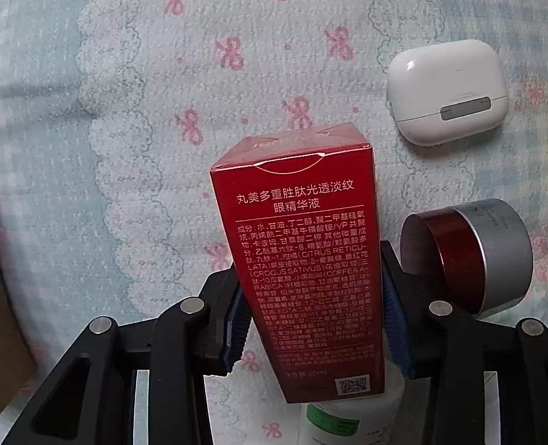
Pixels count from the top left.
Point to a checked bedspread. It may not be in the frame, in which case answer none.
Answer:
(163, 59)
